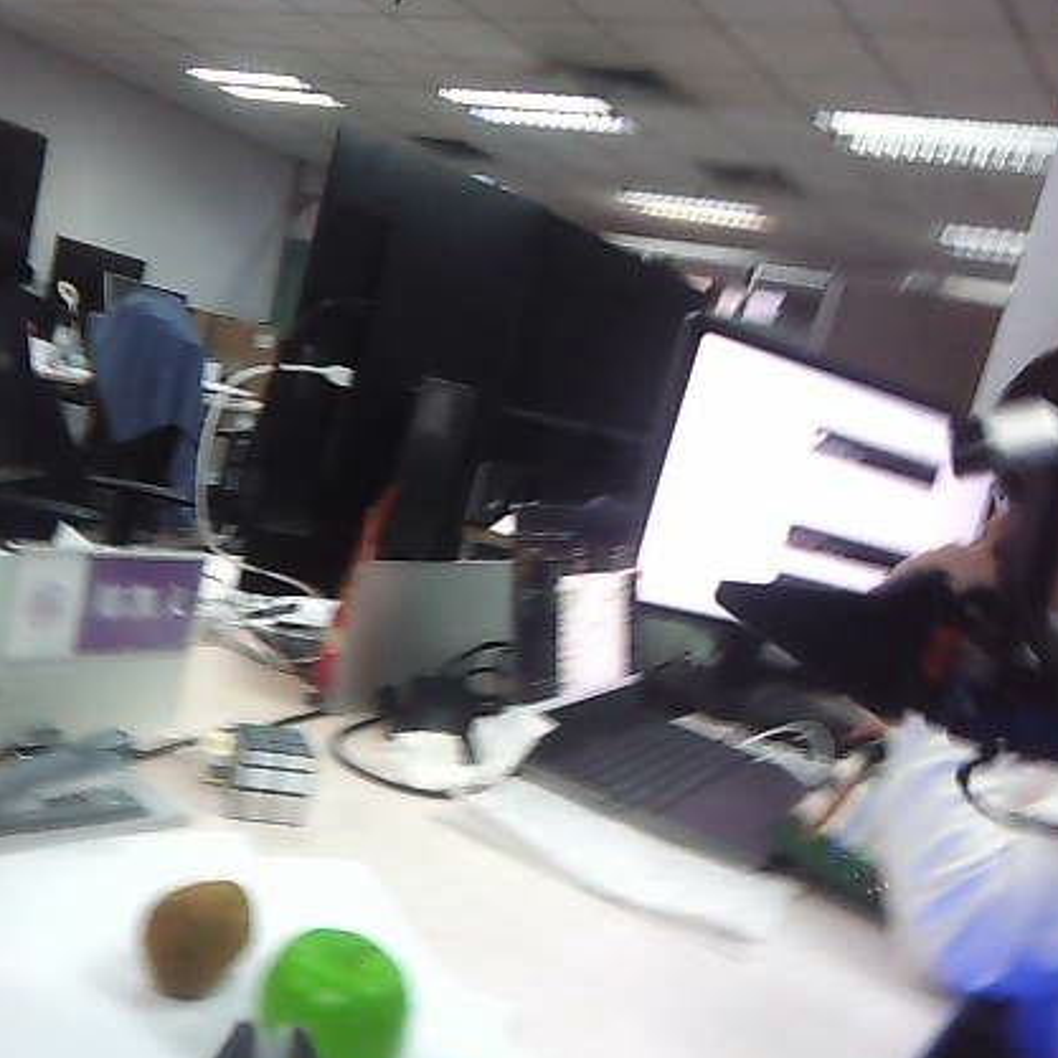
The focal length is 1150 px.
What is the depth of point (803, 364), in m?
1.437
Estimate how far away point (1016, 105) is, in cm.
362.4
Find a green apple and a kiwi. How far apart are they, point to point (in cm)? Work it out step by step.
Green apple: pixel (336, 985), depth: about 55.1 cm
Kiwi: pixel (199, 924), depth: about 61.9 cm
Offset in the image plane: about 7.7 cm
Depth offset = 61.9 - 55.1 = 6.8 cm
Total distance = sqrt(offset in the image plane^2 + depth offset^2) = sqrt(7.7^2 + 6.8^2) = 10.3 cm
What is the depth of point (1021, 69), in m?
3.320
